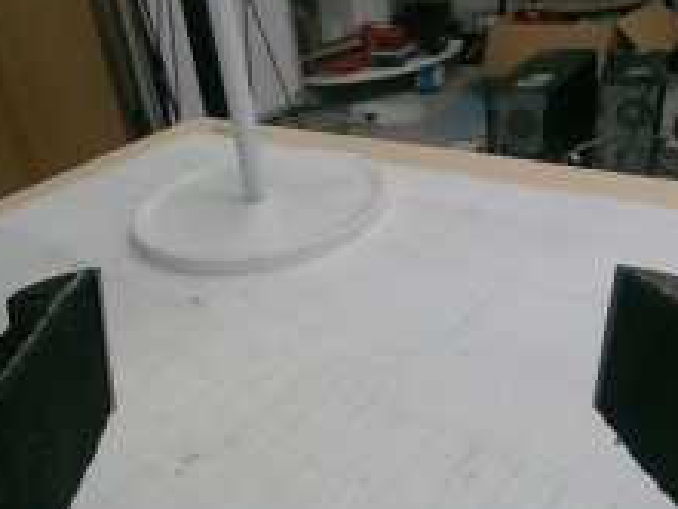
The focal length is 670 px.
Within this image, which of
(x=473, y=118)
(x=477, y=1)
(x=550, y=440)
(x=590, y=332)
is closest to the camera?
(x=550, y=440)

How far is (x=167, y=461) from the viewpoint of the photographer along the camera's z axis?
308 mm

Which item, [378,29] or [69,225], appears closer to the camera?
[69,225]

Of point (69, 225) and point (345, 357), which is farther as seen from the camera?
point (69, 225)

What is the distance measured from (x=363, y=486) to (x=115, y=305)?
23.7 centimetres

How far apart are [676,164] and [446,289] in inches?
71.14

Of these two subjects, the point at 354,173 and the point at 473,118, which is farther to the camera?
the point at 473,118

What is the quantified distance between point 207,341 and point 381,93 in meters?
2.799

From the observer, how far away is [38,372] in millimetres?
76

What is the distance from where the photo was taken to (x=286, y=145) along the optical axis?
2.279ft

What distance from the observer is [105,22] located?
201.5cm

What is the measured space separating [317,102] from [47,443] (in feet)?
9.975

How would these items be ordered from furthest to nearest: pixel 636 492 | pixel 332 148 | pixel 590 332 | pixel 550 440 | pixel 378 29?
pixel 378 29 → pixel 332 148 → pixel 590 332 → pixel 550 440 → pixel 636 492

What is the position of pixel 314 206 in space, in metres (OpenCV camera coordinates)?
(-0.020, -0.036, 0.517)

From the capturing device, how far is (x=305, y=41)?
3.092 metres

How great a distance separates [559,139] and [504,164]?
1332 millimetres

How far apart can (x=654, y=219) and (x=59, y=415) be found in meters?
0.451

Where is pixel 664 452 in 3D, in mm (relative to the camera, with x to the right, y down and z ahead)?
(42, 26, 90)

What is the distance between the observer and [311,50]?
3.094 meters

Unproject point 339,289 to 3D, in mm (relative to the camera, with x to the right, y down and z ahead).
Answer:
(-1, 23, 428)

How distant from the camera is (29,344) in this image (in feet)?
0.244

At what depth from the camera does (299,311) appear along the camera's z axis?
1.342 feet

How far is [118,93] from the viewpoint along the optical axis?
207.3 centimetres
